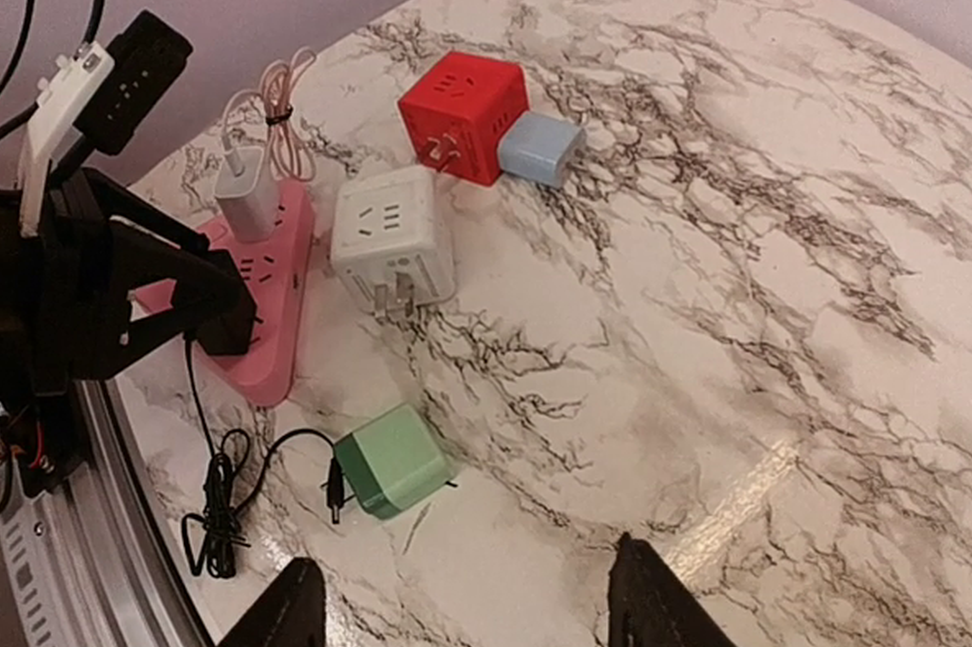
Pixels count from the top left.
To narrow the gap between the pink power strip and the red cube adapter @ (x=458, y=112) by nudging only the red cube adapter @ (x=458, y=112), which side of the red cube adapter @ (x=458, y=112) do you touch, right or left, in the camera's view? Answer: right
Would someone who claims the pink power strip lies left of the image centre be mistaken? Answer: no
To slide the white charger plug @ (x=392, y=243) toward the white cube adapter @ (x=246, y=187), which way should I push it, left or right, from the camera's view? Answer: left
Someone behind the camera is looking at the white cube adapter @ (x=246, y=187). Which way should they turn their head to see the white charger plug, right or left? Answer: right
